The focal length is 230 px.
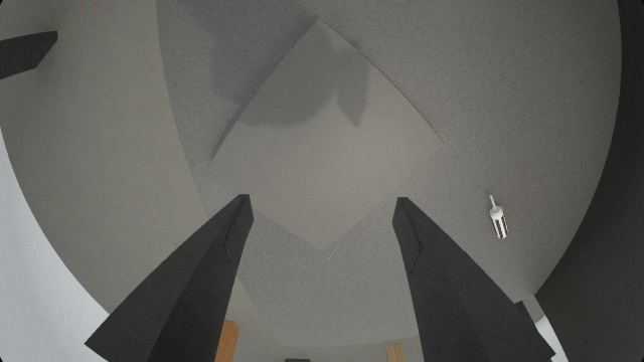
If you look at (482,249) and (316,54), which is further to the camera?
(482,249)

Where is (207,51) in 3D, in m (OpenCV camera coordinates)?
(-0.108, -0.123, 0.174)

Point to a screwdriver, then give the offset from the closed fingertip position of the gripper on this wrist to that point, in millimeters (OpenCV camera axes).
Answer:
[498,219], offset (242, 39, 130)

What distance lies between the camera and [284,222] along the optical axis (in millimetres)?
232

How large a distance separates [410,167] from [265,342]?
2653 mm

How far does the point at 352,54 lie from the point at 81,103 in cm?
171.3

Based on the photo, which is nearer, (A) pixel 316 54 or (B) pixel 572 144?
(A) pixel 316 54

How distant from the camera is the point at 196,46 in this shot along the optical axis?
17.0cm

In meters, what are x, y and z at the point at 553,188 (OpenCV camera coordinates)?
(0.395, 0.013, 0.245)

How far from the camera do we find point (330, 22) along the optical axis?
165mm

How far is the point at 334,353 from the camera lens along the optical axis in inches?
85.19

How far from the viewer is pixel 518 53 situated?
160mm

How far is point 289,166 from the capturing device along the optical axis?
7.94 inches

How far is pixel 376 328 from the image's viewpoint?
413mm

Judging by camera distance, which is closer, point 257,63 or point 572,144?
point 257,63

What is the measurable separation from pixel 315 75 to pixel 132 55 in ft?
3.95

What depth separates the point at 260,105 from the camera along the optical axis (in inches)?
6.89

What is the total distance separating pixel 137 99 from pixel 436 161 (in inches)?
50.24
